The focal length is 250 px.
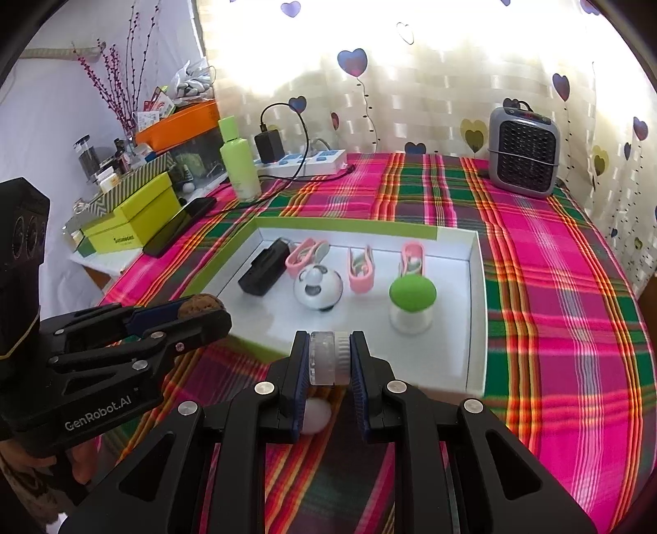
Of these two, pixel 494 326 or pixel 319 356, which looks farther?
pixel 494 326

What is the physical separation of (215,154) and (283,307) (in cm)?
54.6

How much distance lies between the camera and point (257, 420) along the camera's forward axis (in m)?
0.064

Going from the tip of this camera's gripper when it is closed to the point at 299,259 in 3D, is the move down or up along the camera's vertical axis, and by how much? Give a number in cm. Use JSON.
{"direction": "up", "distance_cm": 5.2}

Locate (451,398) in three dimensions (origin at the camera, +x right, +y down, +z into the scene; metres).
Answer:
(0.068, 0.067, 0.114)

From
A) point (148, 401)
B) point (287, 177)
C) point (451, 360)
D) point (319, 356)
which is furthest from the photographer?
point (287, 177)

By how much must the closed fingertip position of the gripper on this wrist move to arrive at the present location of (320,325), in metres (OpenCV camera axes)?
(-0.006, 0.003, 0.070)

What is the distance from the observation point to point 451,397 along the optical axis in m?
0.114

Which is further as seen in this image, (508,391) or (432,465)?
(508,391)

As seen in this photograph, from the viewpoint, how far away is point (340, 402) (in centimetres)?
15.1

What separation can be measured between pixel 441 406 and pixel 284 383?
0.054 m

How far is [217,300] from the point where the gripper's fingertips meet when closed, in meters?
0.071

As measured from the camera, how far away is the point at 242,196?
15.92 inches

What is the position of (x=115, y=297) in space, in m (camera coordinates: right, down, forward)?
(-0.333, 0.034, 0.296)

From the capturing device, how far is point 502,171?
0.282 metres

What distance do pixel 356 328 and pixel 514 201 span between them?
0.305 m

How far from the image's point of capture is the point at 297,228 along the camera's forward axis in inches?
10.58

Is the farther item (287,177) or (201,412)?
(287,177)

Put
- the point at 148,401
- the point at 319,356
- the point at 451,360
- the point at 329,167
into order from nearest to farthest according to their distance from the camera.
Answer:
the point at 148,401, the point at 319,356, the point at 451,360, the point at 329,167

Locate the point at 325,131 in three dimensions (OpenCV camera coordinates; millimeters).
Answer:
(-3, -338, 523)

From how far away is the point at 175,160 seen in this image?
51.1cm

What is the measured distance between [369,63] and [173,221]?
1.594 ft

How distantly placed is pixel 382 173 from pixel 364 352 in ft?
1.215

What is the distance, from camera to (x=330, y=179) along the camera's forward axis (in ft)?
1.328

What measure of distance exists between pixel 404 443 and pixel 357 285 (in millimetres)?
160

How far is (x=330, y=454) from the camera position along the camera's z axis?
12.7cm

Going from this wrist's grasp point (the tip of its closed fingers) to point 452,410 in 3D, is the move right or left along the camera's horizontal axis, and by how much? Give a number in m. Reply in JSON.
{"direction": "right", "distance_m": 0.040}
